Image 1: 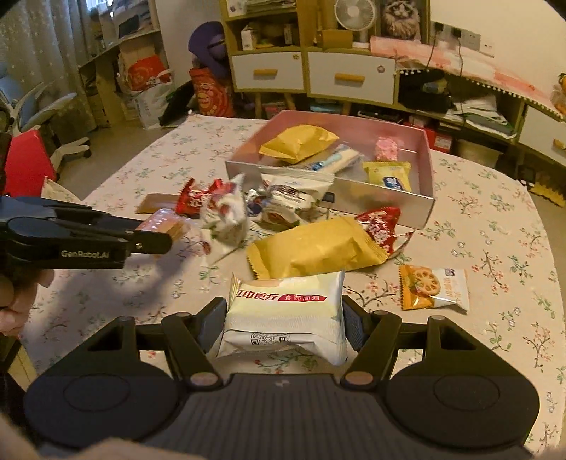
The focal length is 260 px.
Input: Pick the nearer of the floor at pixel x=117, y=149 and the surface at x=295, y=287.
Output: surface at x=295, y=287
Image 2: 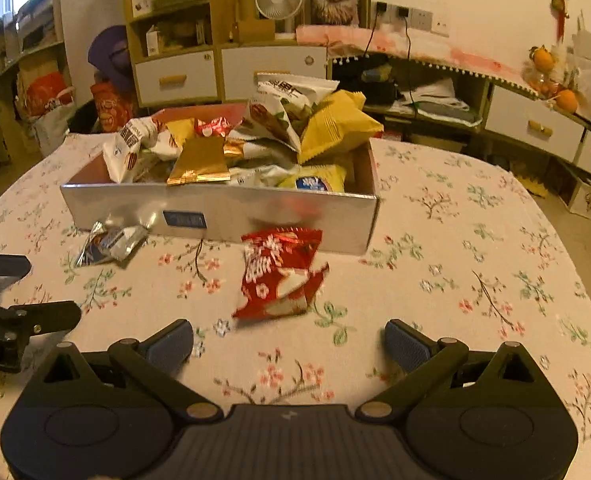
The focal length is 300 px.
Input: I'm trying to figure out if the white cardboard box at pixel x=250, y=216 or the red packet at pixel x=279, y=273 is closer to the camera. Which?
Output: red packet
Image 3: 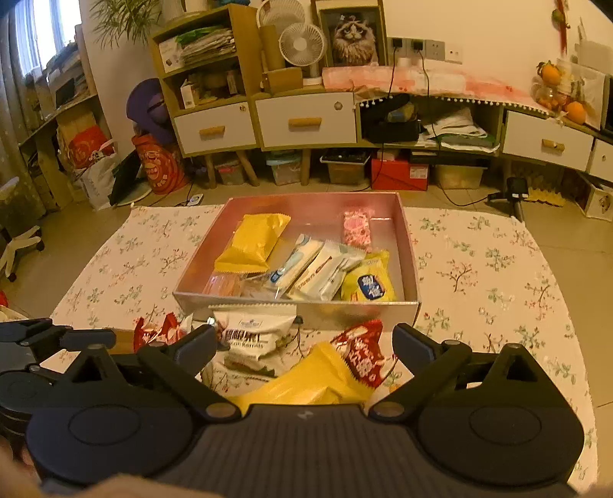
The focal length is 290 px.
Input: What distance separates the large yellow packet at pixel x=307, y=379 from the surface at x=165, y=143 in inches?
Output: 52.9
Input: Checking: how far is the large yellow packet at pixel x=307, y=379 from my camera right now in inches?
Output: 7.8
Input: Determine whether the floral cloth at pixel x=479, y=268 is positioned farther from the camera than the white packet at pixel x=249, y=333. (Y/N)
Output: Y.
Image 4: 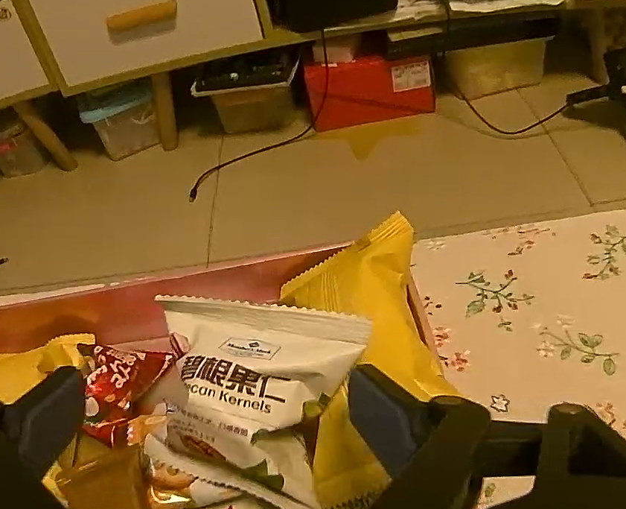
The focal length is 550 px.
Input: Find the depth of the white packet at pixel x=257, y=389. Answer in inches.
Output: 7.0
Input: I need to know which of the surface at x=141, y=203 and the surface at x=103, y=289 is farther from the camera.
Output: surface at x=141, y=203
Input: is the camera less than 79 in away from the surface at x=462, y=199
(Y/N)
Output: Y.
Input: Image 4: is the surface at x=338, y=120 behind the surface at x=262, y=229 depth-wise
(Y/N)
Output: Y.
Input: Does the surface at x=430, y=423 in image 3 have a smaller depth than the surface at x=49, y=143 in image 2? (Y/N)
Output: Y.
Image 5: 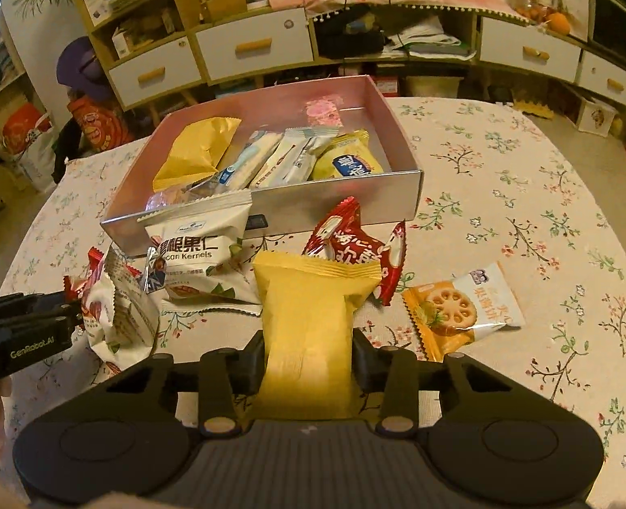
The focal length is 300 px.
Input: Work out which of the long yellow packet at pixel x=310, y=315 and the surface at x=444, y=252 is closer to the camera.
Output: long yellow packet at pixel x=310, y=315
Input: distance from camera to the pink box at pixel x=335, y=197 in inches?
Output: 7.7
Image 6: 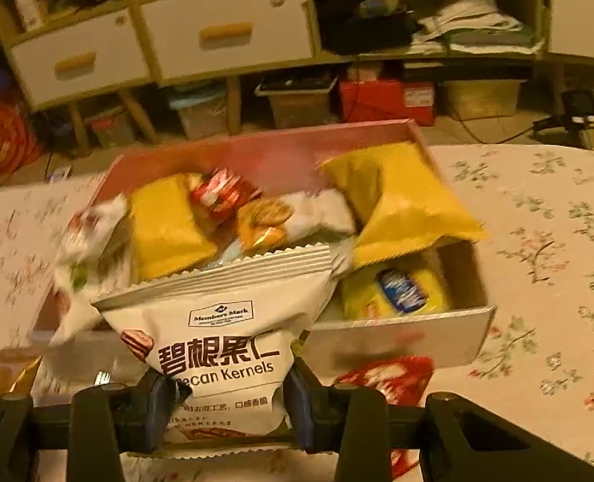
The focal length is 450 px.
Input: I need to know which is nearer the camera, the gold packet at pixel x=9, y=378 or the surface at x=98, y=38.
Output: gold packet at pixel x=9, y=378
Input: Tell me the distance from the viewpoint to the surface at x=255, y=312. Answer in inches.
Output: 5.0
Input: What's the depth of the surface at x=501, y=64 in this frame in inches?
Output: 36.7
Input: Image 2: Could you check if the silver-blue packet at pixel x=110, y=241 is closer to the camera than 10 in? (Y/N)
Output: Y.
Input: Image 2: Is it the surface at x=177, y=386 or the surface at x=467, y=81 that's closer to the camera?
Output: surface at x=177, y=386
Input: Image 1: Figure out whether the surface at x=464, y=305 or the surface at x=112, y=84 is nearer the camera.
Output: surface at x=464, y=305
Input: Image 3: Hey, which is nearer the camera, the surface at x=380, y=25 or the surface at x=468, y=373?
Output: surface at x=468, y=373
